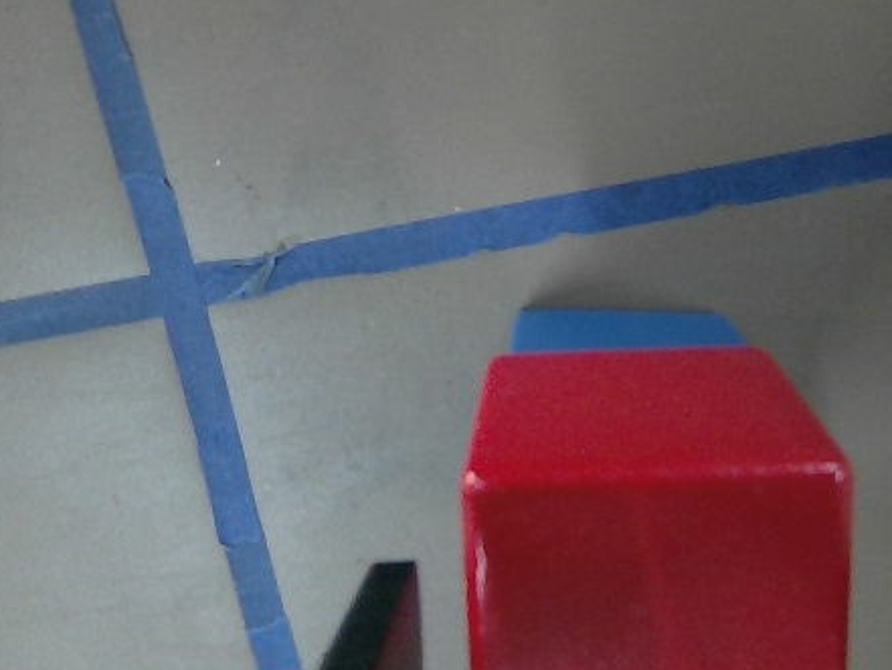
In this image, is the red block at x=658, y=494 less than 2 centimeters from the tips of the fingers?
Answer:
No.
